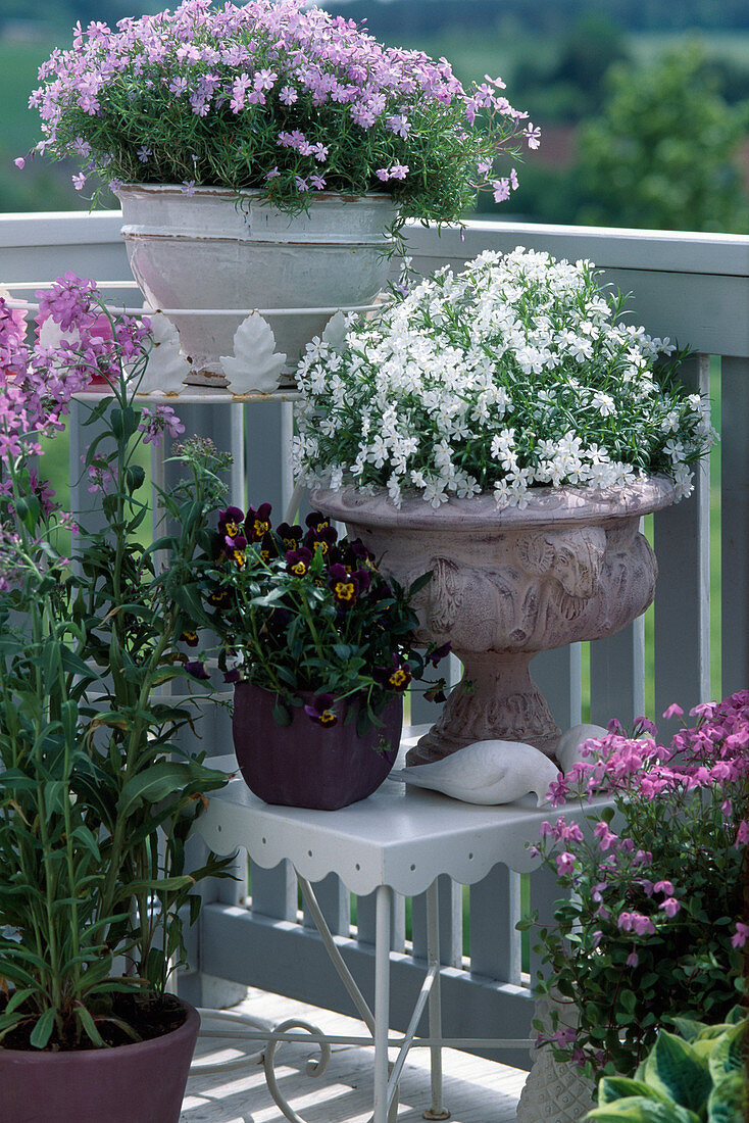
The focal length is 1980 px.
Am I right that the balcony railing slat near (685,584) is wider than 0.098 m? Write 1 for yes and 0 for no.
0

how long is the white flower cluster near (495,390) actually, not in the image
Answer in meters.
about 0.42 m

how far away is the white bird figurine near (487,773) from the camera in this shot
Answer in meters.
about 2.07 m

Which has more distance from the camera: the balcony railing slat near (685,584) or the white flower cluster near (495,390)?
the balcony railing slat

